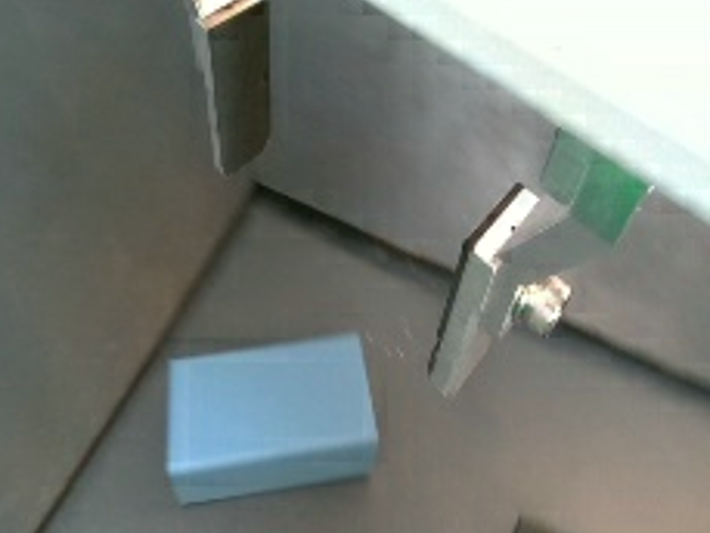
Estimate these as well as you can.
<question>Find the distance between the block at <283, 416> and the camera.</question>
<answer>About 23.9 centimeters.</answer>
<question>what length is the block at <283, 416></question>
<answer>About 9.9 centimeters.</answer>
